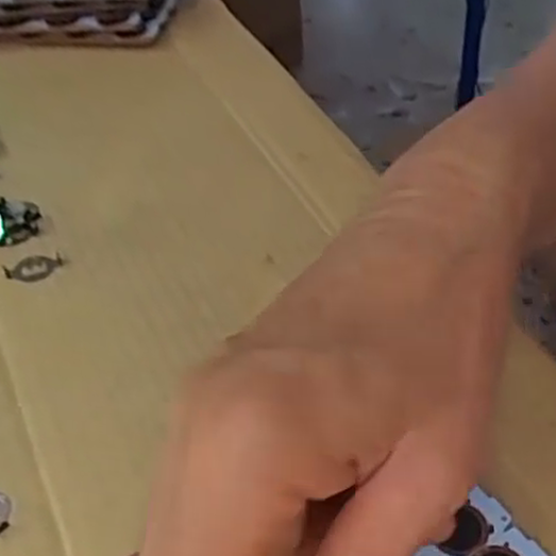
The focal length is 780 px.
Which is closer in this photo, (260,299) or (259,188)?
(260,299)

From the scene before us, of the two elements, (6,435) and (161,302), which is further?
(161,302)

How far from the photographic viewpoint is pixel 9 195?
0.380m

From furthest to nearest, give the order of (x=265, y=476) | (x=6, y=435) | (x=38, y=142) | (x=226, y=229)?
(x=38, y=142) → (x=226, y=229) → (x=6, y=435) → (x=265, y=476)

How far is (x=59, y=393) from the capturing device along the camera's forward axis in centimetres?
28.9

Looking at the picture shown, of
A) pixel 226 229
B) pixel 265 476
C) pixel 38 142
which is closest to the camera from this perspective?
pixel 265 476

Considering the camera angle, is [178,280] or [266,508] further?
[178,280]

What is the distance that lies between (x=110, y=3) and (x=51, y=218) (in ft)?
0.538

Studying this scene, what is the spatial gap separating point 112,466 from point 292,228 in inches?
5.21

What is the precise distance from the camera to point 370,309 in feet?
0.563

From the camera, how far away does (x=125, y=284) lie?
33.1cm

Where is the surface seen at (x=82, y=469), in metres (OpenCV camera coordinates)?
(-0.065, 0.064, 0.264)

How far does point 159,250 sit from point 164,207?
0.027 metres

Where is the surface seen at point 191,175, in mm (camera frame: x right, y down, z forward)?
(-40, -47, 380)

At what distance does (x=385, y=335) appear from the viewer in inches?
6.62

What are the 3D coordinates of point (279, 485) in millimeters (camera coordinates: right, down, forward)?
(0, 43, 158)

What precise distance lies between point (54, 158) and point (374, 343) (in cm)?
27.5

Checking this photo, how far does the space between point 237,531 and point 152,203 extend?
23.1 centimetres

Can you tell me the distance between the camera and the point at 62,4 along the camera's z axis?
47.3cm

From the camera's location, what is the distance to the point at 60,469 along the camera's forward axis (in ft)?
0.871

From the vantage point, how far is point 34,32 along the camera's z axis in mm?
479

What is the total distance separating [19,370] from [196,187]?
0.399 feet

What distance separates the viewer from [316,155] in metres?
0.381
